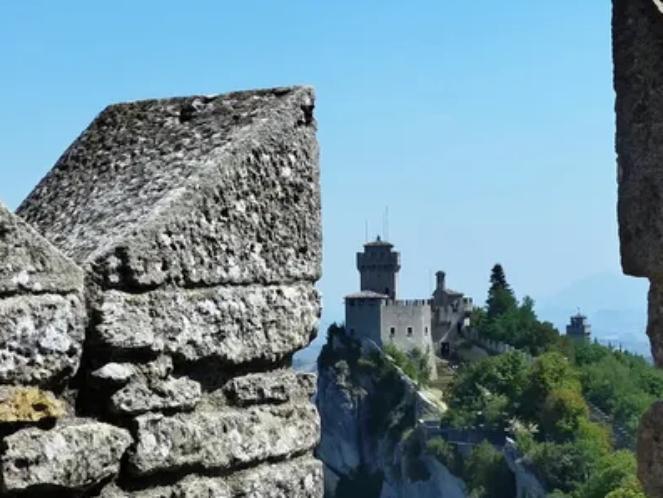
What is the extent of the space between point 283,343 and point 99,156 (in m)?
0.62

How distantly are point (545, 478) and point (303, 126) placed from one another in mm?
63179

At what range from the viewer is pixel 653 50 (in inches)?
127

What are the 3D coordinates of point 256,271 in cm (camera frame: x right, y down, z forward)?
(-16, 5, 317)

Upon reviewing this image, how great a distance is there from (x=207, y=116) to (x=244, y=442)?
76cm

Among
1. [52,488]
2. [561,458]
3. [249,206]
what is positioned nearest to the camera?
[52,488]

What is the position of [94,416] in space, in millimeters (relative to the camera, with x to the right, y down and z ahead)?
(-439, 311, 2784)

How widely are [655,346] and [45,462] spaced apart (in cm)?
133

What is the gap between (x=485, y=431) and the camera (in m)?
69.9

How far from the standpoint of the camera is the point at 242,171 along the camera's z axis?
3135 millimetres

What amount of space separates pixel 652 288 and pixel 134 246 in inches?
44.7

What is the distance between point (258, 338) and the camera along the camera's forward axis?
3.16 metres

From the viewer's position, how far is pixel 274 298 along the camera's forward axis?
322 centimetres

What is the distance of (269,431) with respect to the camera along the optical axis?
10.4 feet

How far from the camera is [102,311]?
2.77 metres

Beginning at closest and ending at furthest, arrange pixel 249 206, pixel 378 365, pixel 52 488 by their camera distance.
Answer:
pixel 52 488, pixel 249 206, pixel 378 365

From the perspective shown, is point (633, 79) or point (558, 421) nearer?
point (633, 79)

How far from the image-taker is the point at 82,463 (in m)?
2.68

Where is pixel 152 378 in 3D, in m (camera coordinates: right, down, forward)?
(-0.34, 0.25, 2.88)

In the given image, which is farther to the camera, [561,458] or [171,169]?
[561,458]

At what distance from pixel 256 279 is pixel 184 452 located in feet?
1.42

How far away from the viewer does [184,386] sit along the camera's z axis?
9.64 ft

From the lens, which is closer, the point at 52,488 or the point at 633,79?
the point at 52,488
